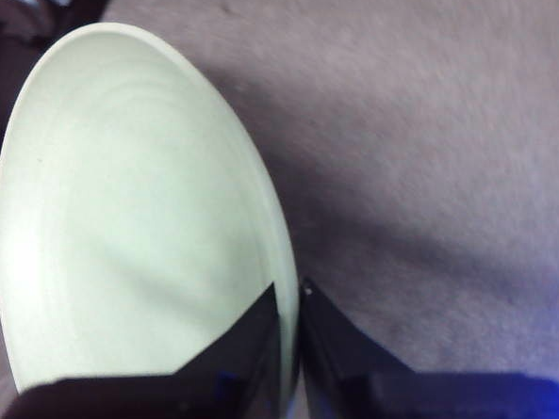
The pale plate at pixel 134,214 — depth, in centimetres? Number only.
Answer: 19.0
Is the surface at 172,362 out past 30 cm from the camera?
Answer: nope
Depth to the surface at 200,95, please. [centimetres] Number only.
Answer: 12.8
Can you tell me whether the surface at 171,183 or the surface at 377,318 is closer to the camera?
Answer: surface at 171,183
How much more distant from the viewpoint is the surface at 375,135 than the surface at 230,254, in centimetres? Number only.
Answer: 5.6
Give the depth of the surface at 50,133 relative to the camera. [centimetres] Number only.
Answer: 20.3
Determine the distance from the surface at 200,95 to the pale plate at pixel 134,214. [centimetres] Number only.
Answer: 8.2
